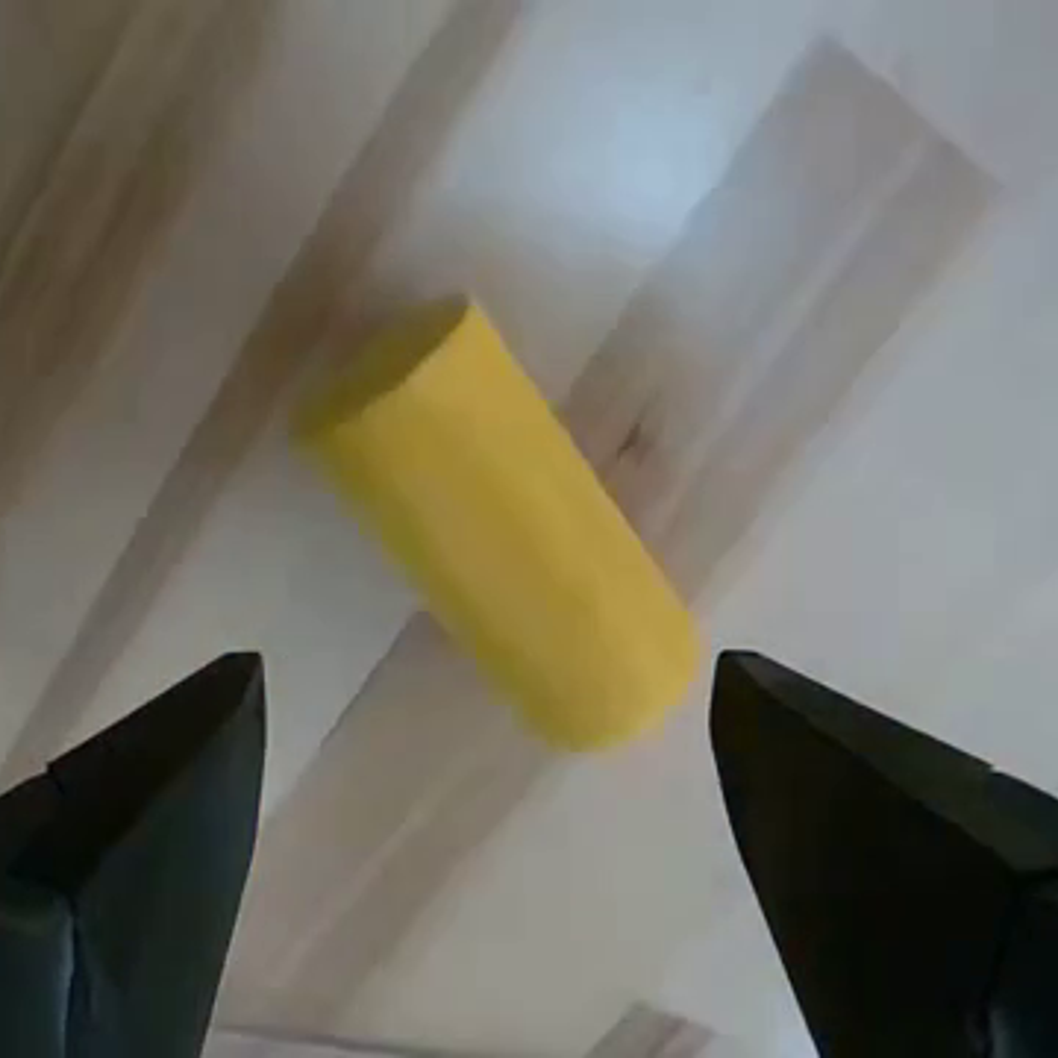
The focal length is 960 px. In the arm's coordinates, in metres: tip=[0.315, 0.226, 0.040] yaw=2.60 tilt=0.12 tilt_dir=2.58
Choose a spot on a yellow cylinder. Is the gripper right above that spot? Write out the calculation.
Yellow cylinder: pixel (501, 559)
Going straight down, the gripper lands at: (455, 625)
Gap right in the image ≈ 0.005 m
Gap up in the image ≈ 0.010 m
Image right, in the arm's axes = (cos(yaw), sin(yaw)) = (cos(2.60), sin(2.60)) = (-0.857, 0.516)
Image up, in the arm's axes = (-sin(yaw), cos(yaw)) = (-0.516, -0.857)
Move = gap right × image right + gap up × image up = 0.005 × (-0.857, 0.516) + 0.010 × (-0.516, -0.857) = (-0.009, -0.006) m
Target = tip + move = (0.315, 0.226) + (-0.009, -0.006) = (0.306, 0.220) m
Length of the move = √((-0.009)² + (-0.006)²) = 0.011 m
Lined up (within 0.02 m)? 0.011 < 0.02, so yes
